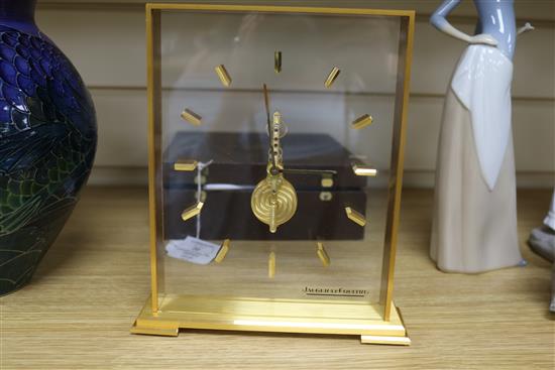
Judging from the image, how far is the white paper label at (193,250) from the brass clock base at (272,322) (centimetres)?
9.1 cm.

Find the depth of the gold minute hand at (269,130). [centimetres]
50.7 cm.

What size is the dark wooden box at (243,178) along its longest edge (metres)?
0.150 m.

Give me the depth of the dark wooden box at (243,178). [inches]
23.1 in.

